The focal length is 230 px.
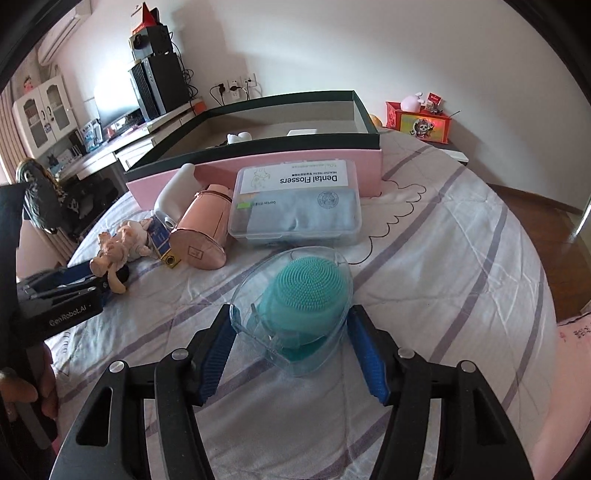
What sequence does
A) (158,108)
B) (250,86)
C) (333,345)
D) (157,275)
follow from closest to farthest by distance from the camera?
(333,345) → (157,275) → (158,108) → (250,86)

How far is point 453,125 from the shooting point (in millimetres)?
1038

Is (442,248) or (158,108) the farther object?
(158,108)

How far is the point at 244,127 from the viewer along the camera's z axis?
15.01 inches

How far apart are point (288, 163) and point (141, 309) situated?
0.517ft

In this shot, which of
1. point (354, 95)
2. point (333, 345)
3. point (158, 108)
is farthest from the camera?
point (158, 108)

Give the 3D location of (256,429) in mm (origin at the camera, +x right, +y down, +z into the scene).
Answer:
(-19, 91, 82)

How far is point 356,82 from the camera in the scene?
1018 mm

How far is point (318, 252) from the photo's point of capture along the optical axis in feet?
0.50

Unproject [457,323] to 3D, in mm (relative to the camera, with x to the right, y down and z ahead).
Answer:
(94, 47, 101)

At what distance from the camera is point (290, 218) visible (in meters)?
0.15

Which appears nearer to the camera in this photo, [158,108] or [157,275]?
[157,275]

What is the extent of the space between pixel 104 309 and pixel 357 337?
0.668 feet

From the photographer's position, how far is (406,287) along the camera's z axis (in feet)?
0.41

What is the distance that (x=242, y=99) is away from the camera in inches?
45.28

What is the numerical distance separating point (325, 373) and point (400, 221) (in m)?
0.12

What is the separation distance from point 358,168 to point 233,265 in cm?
12.5

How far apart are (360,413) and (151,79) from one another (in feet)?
4.50

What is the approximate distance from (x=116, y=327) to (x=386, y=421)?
19.2 centimetres

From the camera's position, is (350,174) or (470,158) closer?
(350,174)

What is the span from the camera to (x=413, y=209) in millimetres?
174

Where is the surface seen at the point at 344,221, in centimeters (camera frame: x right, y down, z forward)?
(3.1, -1.2, 14.3)

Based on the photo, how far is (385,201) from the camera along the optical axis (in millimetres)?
187
